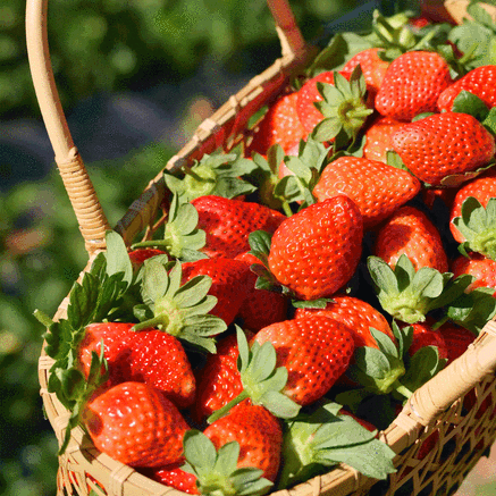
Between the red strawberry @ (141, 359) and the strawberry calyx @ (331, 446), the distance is 7.9 centimeters.
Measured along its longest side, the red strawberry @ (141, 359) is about 4.6 centimeters.
